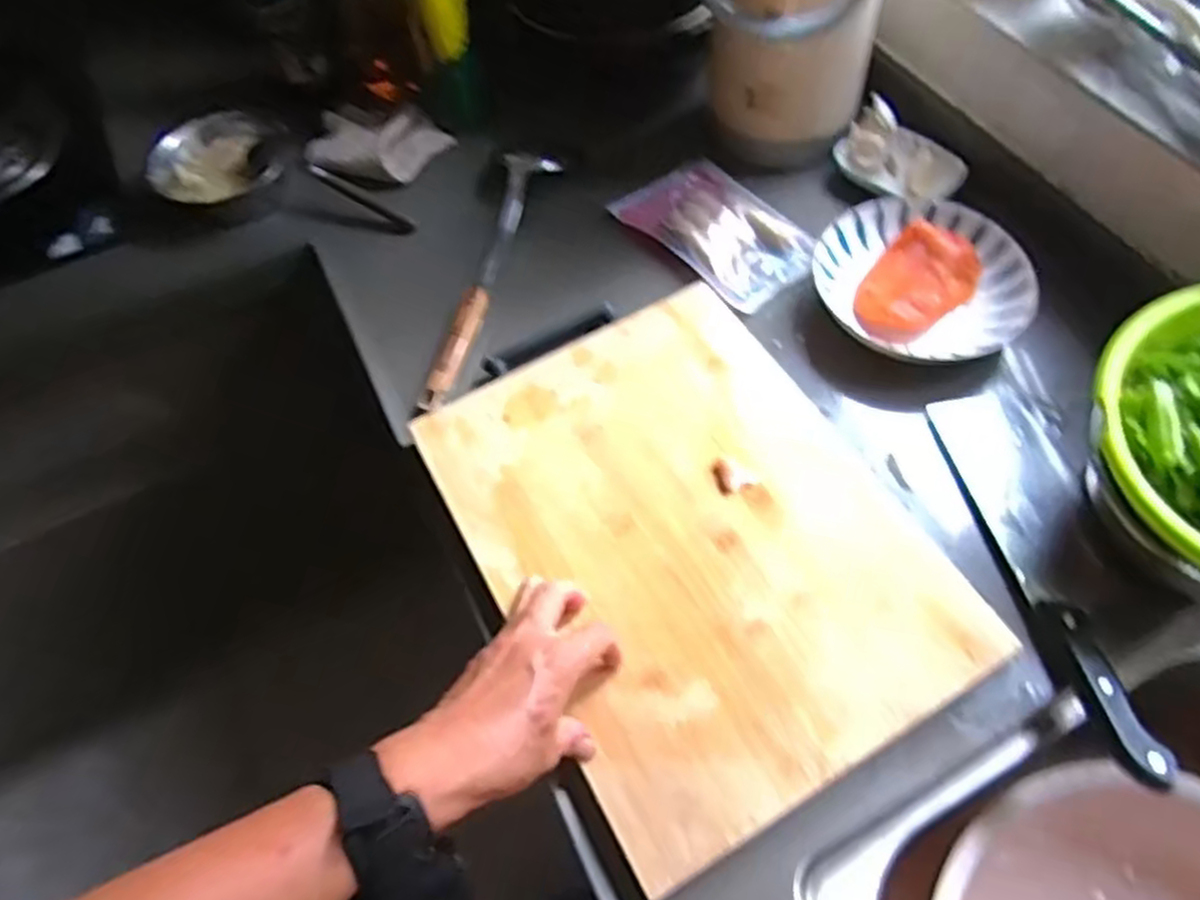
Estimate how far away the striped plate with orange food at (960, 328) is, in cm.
66.1
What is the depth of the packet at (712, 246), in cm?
71.3
